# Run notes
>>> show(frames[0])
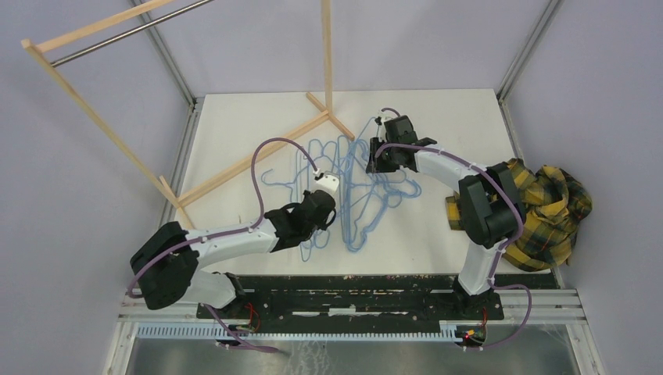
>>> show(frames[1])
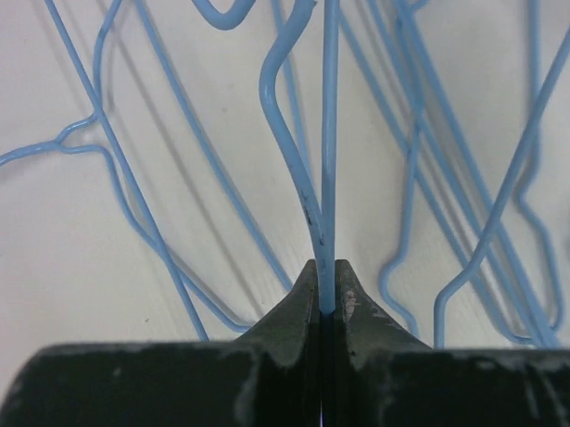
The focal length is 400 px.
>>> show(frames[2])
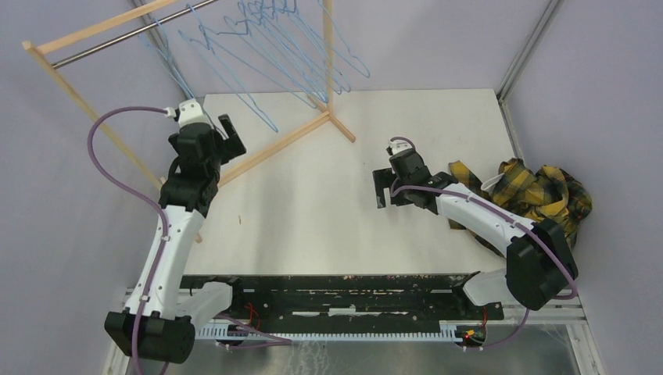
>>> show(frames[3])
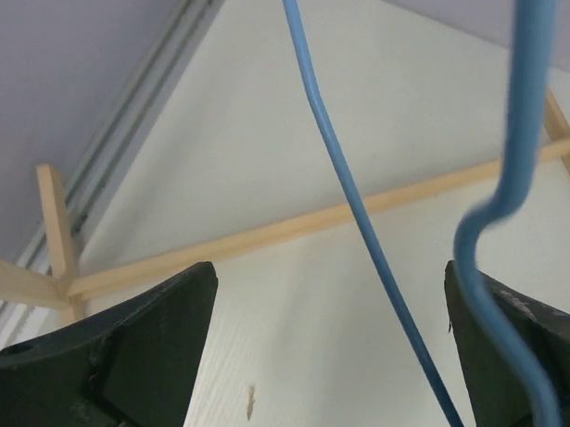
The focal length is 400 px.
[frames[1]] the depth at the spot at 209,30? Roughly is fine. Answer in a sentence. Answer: That's 0.24 m.
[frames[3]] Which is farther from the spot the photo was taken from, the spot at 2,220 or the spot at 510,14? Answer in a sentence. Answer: My answer is the spot at 510,14.
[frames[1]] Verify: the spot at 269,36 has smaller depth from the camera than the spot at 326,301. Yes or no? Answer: no
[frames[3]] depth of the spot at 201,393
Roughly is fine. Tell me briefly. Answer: Close to 0.38 m.
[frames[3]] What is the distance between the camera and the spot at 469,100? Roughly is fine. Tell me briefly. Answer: Maybe 0.50 m.
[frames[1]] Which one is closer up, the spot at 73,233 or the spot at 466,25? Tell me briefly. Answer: Should be the spot at 466,25.
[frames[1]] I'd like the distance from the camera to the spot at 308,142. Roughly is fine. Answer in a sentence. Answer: The depth is 0.22 m.
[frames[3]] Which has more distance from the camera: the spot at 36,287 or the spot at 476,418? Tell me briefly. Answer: The spot at 36,287, I'd say.
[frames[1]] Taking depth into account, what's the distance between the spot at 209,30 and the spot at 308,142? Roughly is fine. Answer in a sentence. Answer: I'd say 0.09 m.
